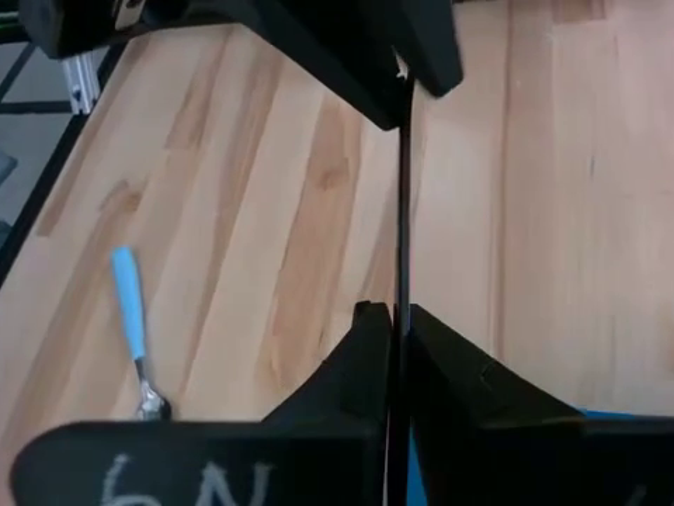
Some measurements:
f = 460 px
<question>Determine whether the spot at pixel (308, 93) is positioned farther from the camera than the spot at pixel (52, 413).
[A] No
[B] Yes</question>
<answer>[B] Yes</answer>
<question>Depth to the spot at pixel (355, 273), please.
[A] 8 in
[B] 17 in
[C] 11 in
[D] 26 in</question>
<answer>[C] 11 in</answer>
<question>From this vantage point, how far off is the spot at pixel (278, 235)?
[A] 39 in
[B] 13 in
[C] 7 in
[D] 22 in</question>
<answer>[B] 13 in</answer>
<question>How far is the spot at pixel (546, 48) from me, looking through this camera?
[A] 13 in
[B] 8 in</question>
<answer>[A] 13 in</answer>
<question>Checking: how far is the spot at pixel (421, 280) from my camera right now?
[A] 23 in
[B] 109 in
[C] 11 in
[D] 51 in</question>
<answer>[C] 11 in</answer>
